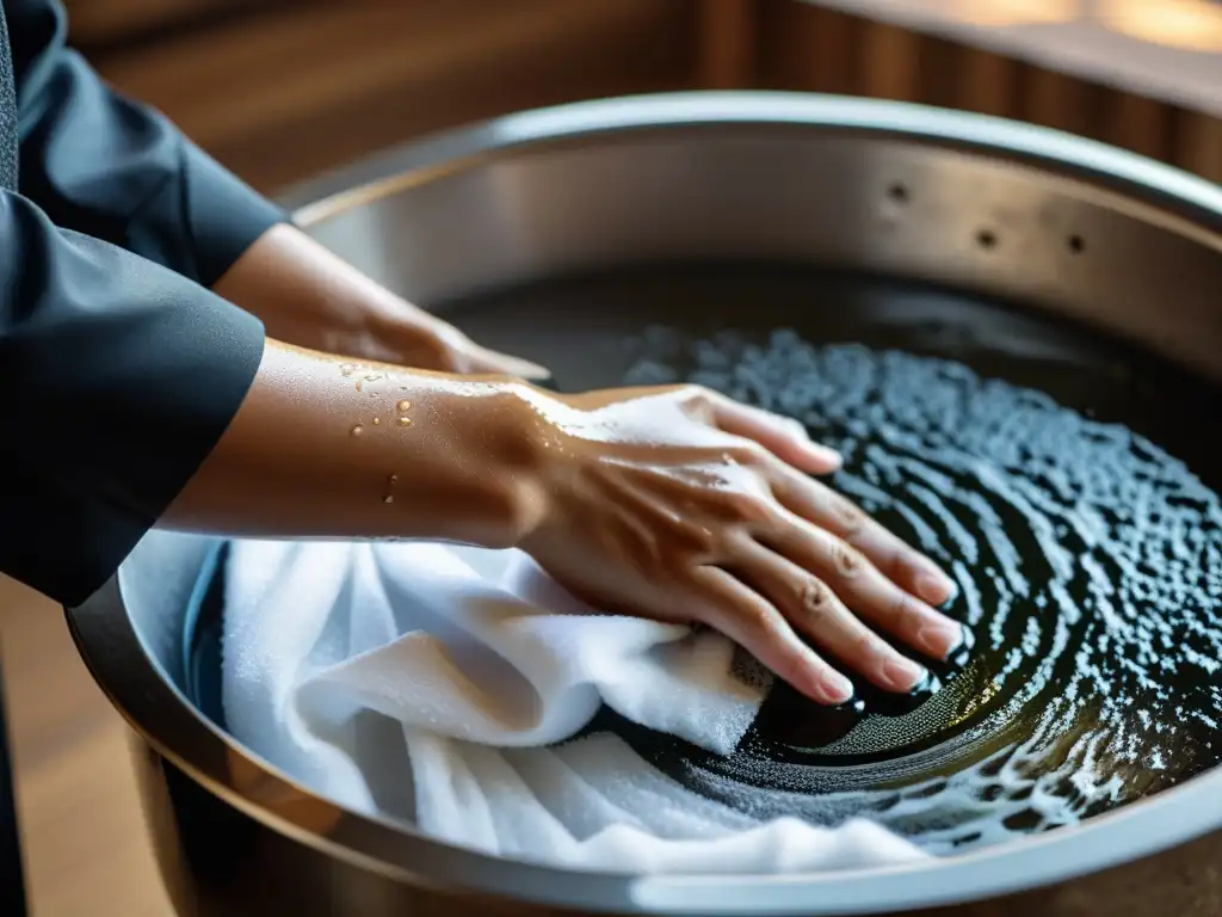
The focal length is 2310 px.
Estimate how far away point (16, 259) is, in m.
0.771
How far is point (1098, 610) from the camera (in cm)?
91.6
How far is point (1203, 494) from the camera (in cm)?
97.4
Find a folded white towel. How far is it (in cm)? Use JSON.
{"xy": [498, 707], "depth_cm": 85.4}
